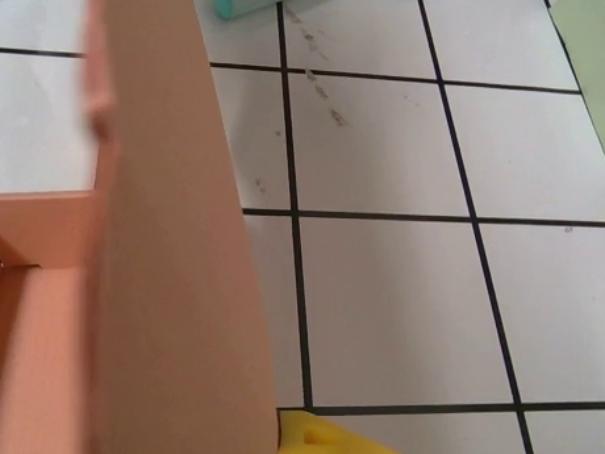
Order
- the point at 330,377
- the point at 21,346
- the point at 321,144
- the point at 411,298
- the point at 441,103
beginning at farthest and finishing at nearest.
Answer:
the point at 441,103 > the point at 321,144 > the point at 411,298 > the point at 330,377 > the point at 21,346

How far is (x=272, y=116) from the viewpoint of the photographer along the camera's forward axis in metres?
0.299

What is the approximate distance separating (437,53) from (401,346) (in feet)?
0.667

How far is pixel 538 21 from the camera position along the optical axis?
1.274 feet

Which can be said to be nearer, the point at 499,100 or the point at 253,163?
the point at 253,163

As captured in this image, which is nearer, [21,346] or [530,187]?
[21,346]

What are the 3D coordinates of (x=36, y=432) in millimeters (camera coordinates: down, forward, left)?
(81, 192, 105)

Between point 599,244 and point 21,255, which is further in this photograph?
point 599,244

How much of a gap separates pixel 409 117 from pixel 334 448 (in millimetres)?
270

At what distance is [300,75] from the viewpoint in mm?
318

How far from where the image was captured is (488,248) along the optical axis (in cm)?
28.6

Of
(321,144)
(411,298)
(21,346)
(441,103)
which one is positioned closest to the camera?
(21,346)

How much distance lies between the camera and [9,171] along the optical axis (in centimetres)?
24.9

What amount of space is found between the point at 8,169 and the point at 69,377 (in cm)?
11.3

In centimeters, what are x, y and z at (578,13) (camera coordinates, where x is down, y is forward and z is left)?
(-14.3, 37.0, -18.4)

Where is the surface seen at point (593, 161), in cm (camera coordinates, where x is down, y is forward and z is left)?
(-4.0, 33.2, -17.7)

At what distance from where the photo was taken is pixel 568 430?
245 mm

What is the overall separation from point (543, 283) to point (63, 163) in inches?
10.11

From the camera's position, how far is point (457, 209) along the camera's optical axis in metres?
0.294

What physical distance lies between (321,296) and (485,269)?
9.1cm

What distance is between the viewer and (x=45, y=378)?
203 mm

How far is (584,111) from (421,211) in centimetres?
14.9

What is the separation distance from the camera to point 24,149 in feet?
0.841
